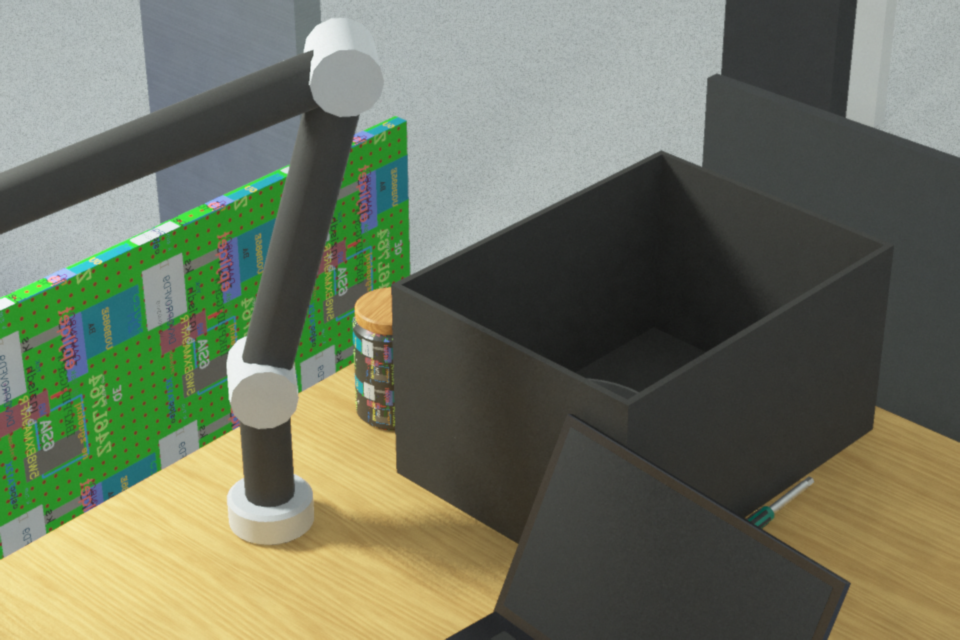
Is the spot at (20, 94) nearer the camera than the spot at (717, 196) is?

No

How far back from the lens is the spot at (182, 349), in centimetres? Leave out the unit.

241

Which sits in front relative to the camera, the spot at (120, 35) or the spot at (252, 374)?

spot at (252, 374)

From the camera's point of view, is the spot at (69, 204) or the spot at (570, 301) farther away?

spot at (570, 301)

Give an estimate of the distance between the spot at (182, 349) and the spot at (570, 301). In centimetres, please. Leave out the unit.

49

I want to know how far the spot at (717, 196) is from the spot at (120, 35). In centimetres, please. Leave out the unit.

317

